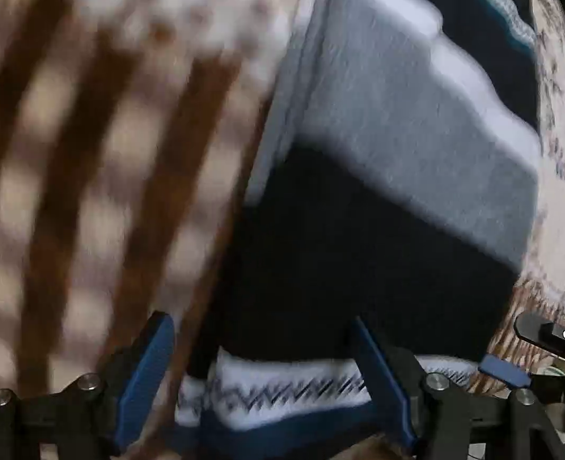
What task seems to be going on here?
Probably handling or folding a garment.
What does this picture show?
A close, slightly blurry view from a gripper shows a folded knit-like fabric item with grey, black, white and dark blue bands lying on a brown and cream patterned cloth.
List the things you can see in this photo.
There is a banded fabric item in grey, black, white and blue, a brown and cream patterned cloth, and dark gripper parts with blue sections.
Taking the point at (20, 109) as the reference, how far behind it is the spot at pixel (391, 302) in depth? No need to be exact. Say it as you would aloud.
eight centimetres
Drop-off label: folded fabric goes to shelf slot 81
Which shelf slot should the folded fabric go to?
The folded fabric should go to shelf slot 81.
